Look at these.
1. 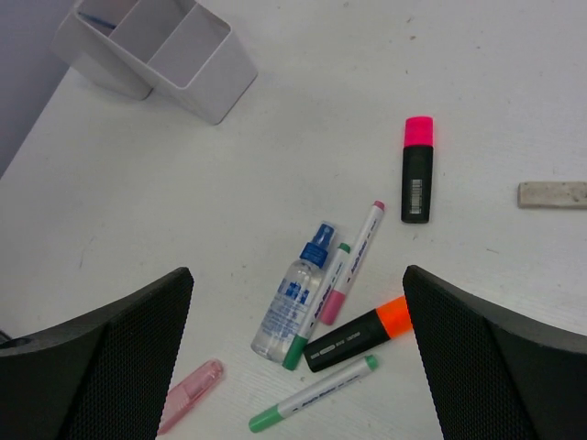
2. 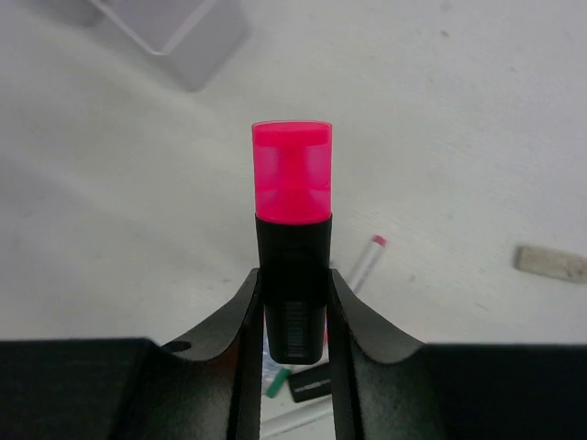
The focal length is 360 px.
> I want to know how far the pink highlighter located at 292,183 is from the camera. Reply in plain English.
The depth is 11.9 cm.
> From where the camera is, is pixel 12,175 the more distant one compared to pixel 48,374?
Yep
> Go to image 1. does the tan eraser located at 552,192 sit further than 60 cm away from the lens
Nope
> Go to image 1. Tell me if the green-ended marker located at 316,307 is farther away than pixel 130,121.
Nope
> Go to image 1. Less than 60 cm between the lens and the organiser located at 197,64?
Yep
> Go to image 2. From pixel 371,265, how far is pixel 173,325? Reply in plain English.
They're about 19.4 cm apart.
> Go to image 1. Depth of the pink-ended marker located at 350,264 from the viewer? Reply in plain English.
About 32.3 cm.
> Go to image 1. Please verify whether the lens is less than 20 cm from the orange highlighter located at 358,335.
Nope
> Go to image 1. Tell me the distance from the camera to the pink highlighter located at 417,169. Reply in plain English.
About 32.7 cm from the camera.
